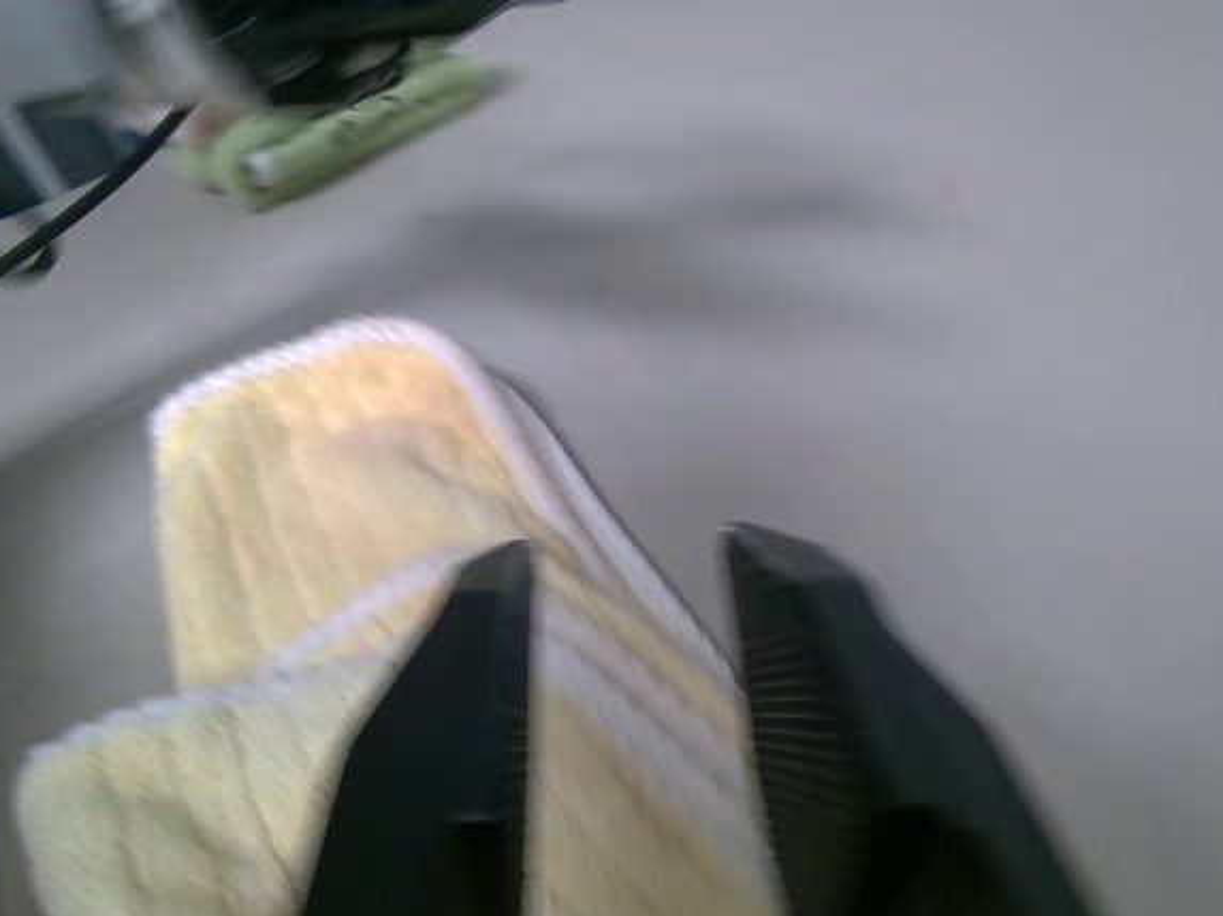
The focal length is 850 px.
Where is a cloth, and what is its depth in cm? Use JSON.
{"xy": [280, 154], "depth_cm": 44.8}
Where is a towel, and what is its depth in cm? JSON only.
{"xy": [338, 468], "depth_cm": 24.6}
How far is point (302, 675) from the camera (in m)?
0.185
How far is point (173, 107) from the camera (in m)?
0.241
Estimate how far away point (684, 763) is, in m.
0.156
